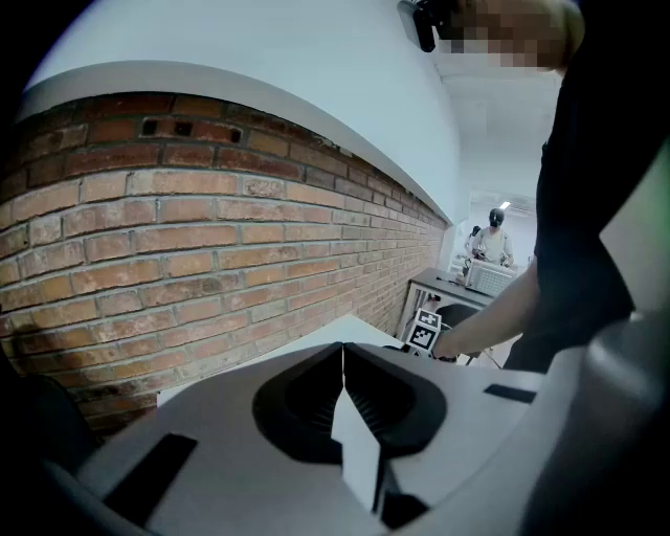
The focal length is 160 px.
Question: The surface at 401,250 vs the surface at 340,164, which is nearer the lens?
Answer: surface at 340,164

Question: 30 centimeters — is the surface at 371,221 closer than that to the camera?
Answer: No

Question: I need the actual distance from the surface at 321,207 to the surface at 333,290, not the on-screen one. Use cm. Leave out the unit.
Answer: 33

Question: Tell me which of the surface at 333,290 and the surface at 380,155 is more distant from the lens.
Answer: surface at 333,290

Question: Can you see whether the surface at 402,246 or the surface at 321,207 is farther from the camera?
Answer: surface at 402,246

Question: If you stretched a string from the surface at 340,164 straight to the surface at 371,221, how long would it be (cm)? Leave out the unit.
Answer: 30

